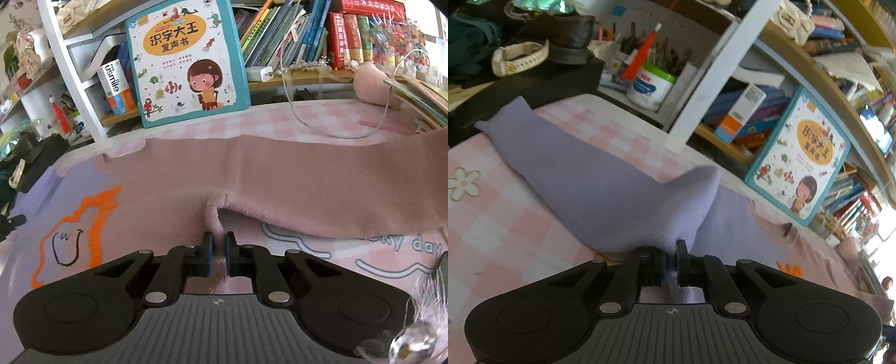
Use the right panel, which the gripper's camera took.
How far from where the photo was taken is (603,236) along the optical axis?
0.470ft

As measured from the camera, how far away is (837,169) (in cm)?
45.5

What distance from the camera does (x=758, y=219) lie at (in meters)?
0.323

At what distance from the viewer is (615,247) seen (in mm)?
134

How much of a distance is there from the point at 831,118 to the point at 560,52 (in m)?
0.614

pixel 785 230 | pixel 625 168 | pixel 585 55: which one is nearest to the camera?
pixel 625 168

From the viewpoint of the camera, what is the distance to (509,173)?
0.471ft

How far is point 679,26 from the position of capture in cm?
54.9

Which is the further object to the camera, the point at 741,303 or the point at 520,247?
the point at 520,247

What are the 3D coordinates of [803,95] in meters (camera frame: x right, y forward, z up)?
(0.310, 0.407, 0.211)

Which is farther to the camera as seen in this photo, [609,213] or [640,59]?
[640,59]

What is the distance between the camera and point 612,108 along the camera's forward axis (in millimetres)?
381

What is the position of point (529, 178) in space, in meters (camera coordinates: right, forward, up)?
(-0.119, 0.149, 0.005)

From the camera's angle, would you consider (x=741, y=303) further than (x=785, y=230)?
No

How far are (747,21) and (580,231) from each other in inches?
16.94

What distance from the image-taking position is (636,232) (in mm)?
139

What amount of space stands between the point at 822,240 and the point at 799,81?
0.458 metres

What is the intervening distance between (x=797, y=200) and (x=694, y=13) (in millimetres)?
562

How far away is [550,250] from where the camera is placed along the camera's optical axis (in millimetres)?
121

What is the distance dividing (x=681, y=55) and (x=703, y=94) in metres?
0.278

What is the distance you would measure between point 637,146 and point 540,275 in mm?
237

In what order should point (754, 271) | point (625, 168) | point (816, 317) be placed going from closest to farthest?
point (816, 317)
point (754, 271)
point (625, 168)

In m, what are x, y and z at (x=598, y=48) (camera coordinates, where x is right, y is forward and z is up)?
(-0.170, 0.407, 0.316)
